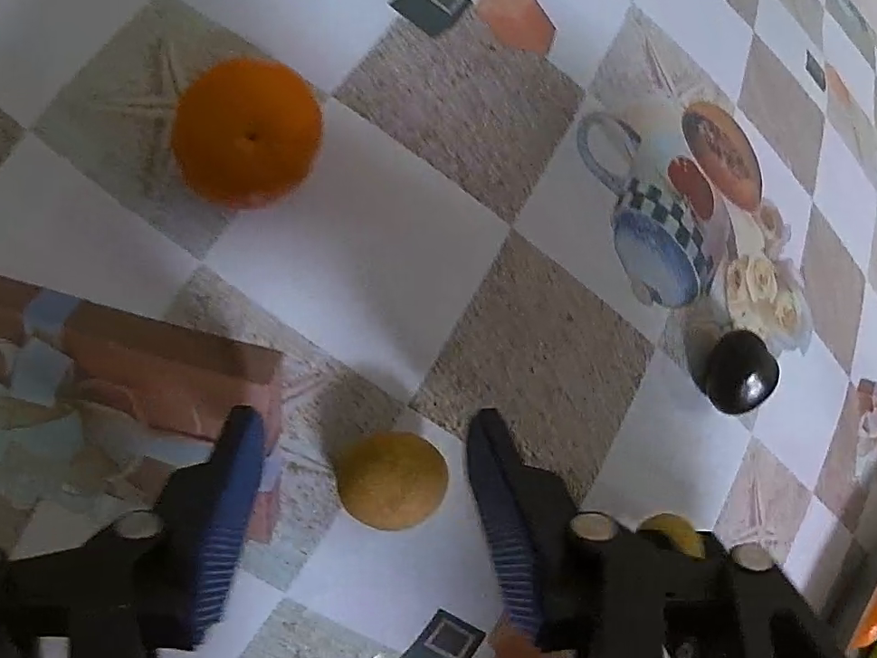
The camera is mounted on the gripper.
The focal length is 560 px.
The physical width of the orange comes out to 3.6cm.
The dark plum sits 15.2cm from the camera.
Relative to the camera, the orange sits at a depth of 12.0cm.
